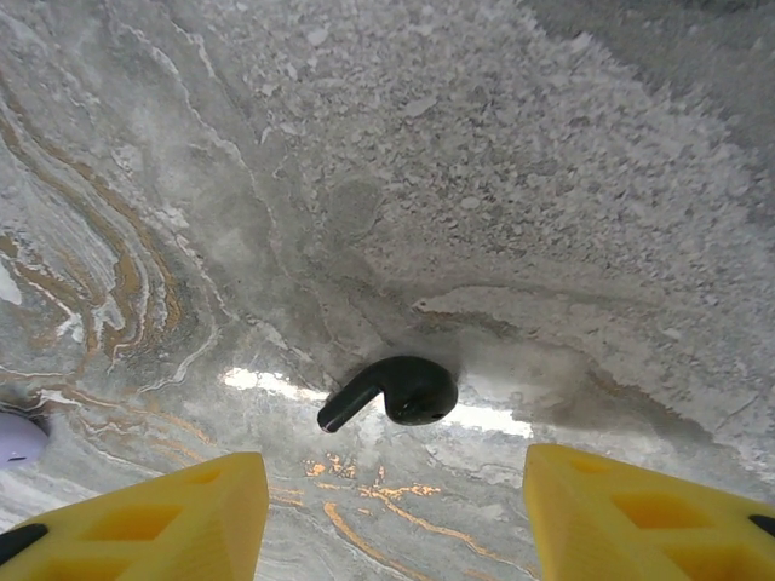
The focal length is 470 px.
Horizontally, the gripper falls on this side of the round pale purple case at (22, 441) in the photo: right
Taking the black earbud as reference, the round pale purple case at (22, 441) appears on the left side in the photo.
